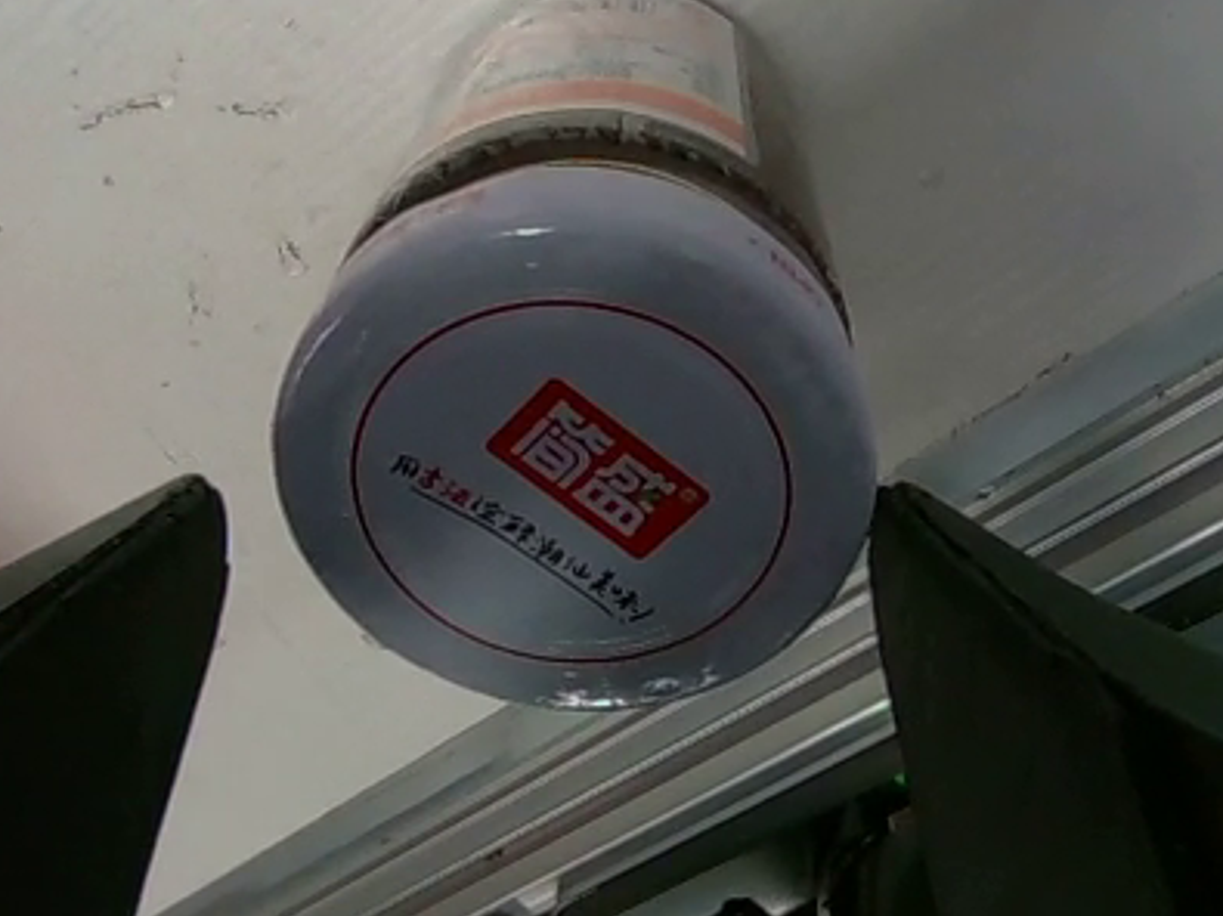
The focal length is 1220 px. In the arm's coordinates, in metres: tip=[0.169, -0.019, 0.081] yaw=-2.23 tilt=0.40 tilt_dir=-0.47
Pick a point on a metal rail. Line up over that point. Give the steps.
Metal rail: pixel (1218, 385)
Going straight down, the gripper lands at: (547, 505)
Error right in the picture: about 0.120 m
Error up in the picture: about -0.028 m (as if seen from straight overhead; perspective puts the point's pixel above the landing spot)
Picture right, in the arm's axes = (cos(yaw), sin(yaw)) = (cos(-2.23), sin(-2.23)) = (-0.612, -0.790)
Picture up, in the arm's axes = (-sin(yaw), cos(yaw)) = (0.790, -0.612)
Move = error right * picture right + error up * picture up = 0.120 * (-0.612, -0.790) + (-0.028) * (0.790, -0.612) = (-0.096, -0.078) m
Target = tip + move = (0.169, -0.019) + (-0.096, -0.078) = (0.073, -0.097) m
Length of the move = sqrt((-0.096)^2 + (-0.078)^2) = 0.124 m
Lined up before moving (within 0.02 m)? 0.124 >= 0.02, so no
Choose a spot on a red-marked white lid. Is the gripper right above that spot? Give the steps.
Red-marked white lid: pixel (577, 450)
Going straight down, the gripper lands at: (547, 505)
Error right in the picture: about 0.006 m
Error up in the picture: about 0.023 m
Picture right, in the arm's axes = (cos(yaw), sin(yaw)) = (cos(-2.23), sin(-2.23)) = (-0.612, -0.790)
Picture up, in the arm's axes = (-sin(yaw), cos(yaw)) = (0.790, -0.612)
Move = error right * picture right + error up * picture up = 0.006 * (-0.612, -0.790) + 0.023 * (0.790, -0.612) = (0.014, -0.019) m
Target = tip + move = (0.169, -0.019) + (0.014, -0.019) = (0.183, -0.038) m
Length of the move = sqrt(0.014^2 + (-0.019)^2) = 0.024 m
Lined up (within 0.02 m)? 0.024 >= 0.02, so no
